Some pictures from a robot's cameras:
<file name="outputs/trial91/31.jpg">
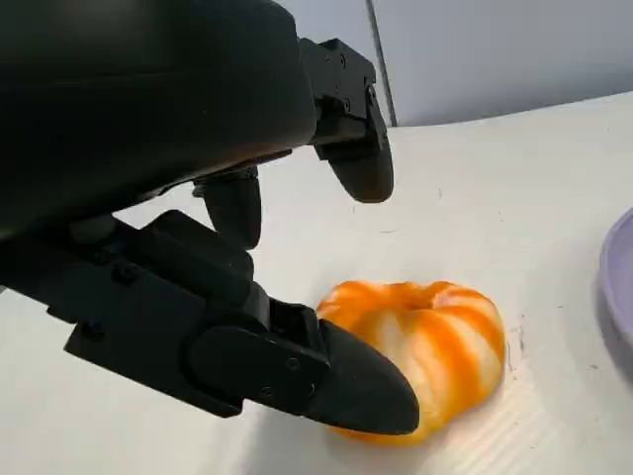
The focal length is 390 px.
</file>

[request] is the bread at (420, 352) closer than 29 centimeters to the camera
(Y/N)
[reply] Y
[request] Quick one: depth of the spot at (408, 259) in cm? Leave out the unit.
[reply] 29.1
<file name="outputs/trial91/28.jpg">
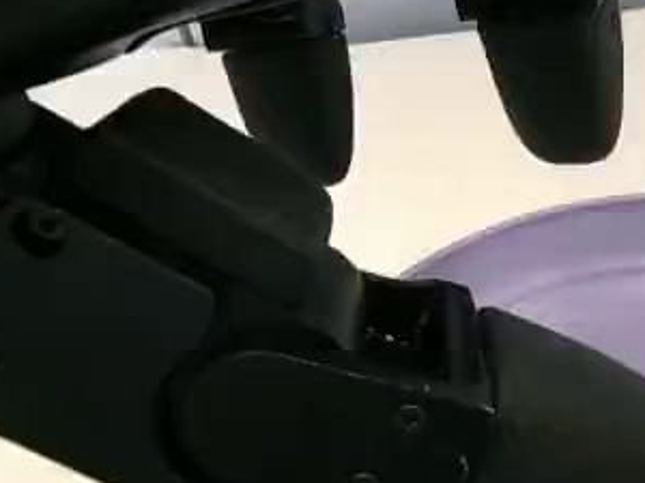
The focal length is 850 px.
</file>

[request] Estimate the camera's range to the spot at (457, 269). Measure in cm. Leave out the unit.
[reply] 25.8
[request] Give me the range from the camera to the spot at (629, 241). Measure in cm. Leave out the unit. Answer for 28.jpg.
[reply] 25.5
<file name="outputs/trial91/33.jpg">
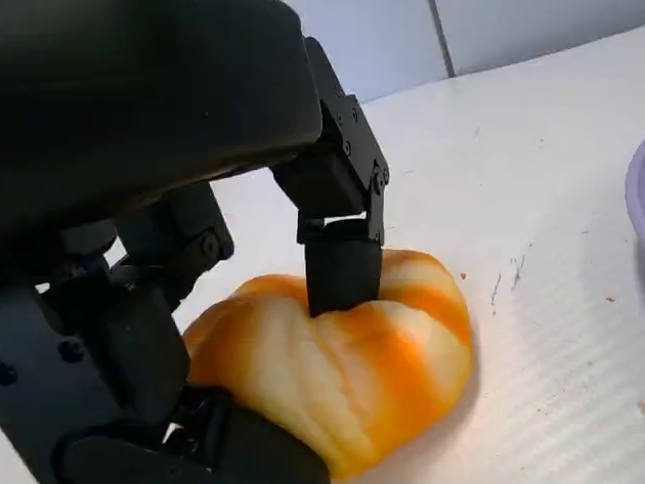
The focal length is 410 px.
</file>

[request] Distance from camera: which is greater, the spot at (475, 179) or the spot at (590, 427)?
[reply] spot at (475, 179)
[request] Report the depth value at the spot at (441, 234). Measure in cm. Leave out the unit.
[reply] 20.6
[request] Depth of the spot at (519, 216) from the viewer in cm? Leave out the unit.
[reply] 19.2
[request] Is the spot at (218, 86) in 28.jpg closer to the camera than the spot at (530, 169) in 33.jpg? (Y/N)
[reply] N
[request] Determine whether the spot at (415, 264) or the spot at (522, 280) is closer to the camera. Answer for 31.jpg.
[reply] spot at (522, 280)
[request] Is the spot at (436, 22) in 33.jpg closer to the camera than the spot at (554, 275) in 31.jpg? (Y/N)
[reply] N
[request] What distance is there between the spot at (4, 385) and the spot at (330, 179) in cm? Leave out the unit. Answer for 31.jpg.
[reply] 34.3
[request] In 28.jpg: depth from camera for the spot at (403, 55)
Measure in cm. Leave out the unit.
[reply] 43.3
